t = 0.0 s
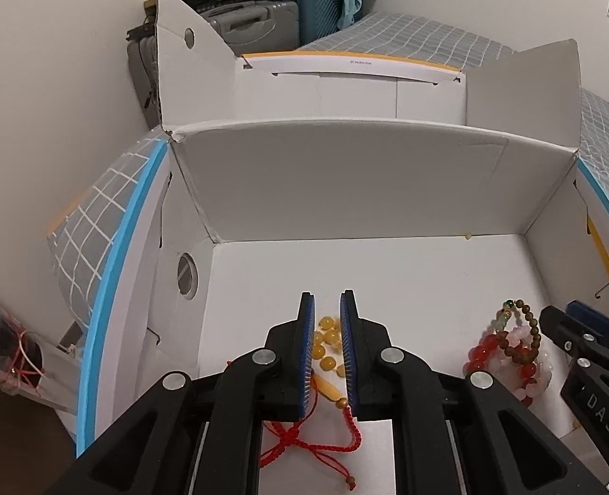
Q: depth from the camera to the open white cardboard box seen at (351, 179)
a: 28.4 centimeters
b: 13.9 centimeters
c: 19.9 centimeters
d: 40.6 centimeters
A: c
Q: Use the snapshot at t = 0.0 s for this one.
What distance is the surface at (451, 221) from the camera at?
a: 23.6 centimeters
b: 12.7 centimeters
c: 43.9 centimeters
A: a
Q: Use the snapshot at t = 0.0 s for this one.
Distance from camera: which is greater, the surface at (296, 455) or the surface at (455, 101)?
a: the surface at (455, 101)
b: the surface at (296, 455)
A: a
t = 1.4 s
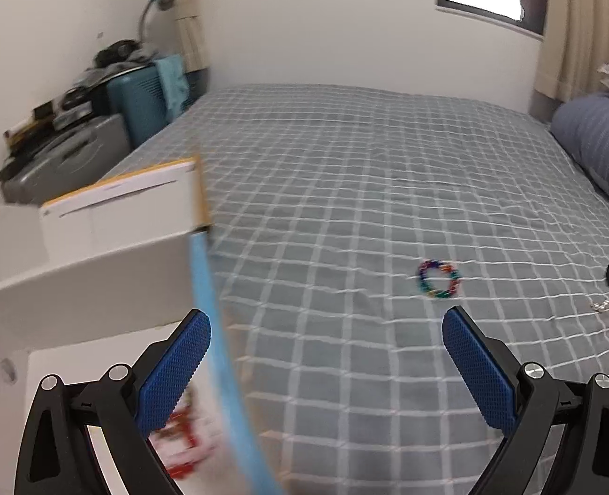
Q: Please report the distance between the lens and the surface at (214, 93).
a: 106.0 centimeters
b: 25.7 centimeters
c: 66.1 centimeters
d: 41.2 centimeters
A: a
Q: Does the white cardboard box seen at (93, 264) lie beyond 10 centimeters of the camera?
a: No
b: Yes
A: b
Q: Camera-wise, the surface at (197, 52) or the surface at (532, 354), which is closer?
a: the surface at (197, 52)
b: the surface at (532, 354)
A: b
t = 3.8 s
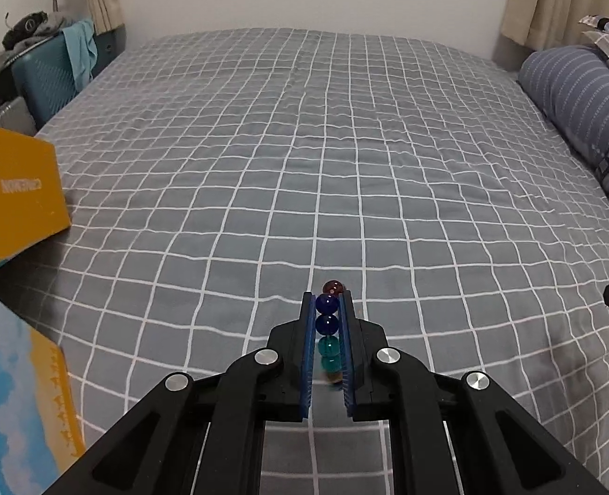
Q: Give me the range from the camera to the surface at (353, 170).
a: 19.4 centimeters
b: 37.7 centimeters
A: b
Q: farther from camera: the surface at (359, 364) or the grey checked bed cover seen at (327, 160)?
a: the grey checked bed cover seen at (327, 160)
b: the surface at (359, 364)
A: a
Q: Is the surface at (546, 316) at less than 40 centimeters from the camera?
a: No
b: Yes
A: b
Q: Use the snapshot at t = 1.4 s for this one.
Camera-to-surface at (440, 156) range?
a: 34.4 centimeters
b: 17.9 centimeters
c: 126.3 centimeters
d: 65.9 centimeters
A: d
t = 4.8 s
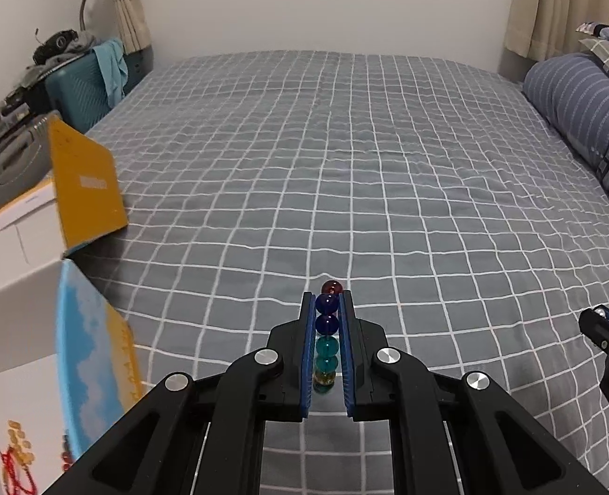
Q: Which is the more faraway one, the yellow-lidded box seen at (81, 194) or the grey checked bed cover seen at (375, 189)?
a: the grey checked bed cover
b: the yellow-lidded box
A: a
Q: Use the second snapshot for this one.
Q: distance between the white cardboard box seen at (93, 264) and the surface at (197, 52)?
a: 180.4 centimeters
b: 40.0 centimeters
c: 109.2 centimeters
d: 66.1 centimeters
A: c
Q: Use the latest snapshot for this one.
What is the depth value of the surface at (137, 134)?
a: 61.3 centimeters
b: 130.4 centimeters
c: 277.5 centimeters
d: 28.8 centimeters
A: a
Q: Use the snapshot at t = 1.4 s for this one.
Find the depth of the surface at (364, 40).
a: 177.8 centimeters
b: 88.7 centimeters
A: b
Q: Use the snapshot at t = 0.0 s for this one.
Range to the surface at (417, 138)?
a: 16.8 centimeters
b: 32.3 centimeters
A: a
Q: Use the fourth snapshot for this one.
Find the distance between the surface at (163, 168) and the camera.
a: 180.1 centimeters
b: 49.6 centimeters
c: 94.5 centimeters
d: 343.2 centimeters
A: b
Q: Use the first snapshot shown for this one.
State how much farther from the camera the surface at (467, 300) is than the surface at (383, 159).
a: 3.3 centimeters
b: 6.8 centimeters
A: a
